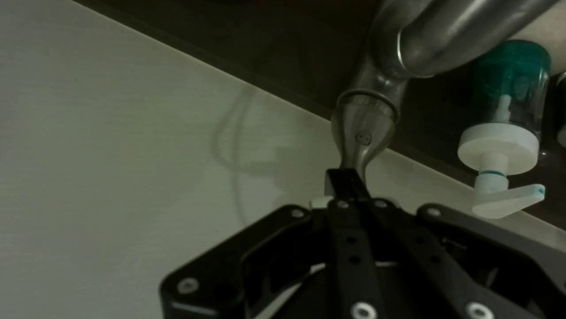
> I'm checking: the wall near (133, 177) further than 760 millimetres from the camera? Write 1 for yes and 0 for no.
0
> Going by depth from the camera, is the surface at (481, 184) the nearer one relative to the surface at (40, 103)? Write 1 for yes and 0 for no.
1
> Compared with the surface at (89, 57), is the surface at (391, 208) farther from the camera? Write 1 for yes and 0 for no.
0
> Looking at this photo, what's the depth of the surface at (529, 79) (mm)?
From where the picture was taken, the surface at (529, 79) is about 292 millimetres away.
